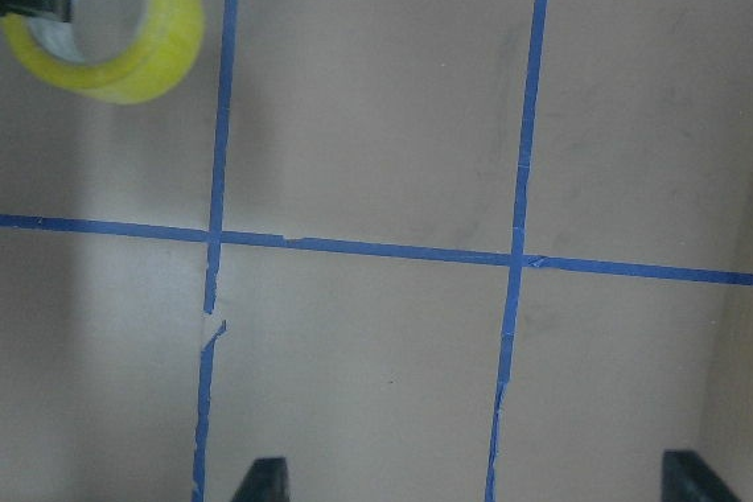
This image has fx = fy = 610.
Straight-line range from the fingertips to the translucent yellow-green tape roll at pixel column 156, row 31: three hundred sixty-three millimetres.
